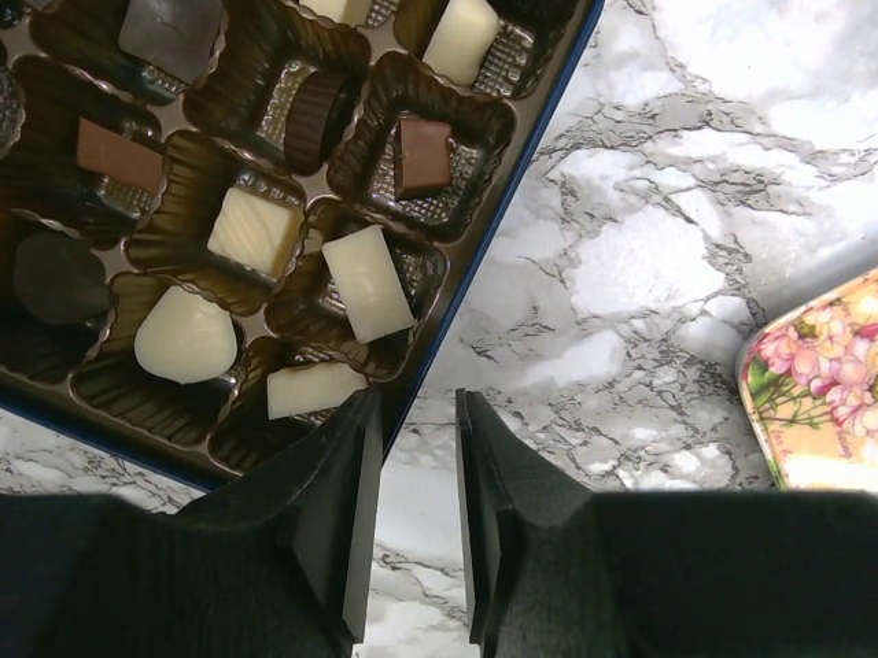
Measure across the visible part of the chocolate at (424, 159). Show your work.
Actual span ≈ 1.6 cm
Edges: (395, 159), (450, 159)
Apparent span = 450 − 395 = 55 px
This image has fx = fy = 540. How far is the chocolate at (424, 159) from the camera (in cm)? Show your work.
Depth = focal length × actual span ÷ apparent span = 540 × 1.6 ÷ 55 = 15.7 cm
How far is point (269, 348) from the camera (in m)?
0.171
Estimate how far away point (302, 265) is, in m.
0.167
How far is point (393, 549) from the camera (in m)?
0.219
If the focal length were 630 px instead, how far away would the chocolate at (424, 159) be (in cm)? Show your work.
Depth = focal length × actual span ÷ apparent span = 630 × 1.6 ÷ 55 = 18.3 cm
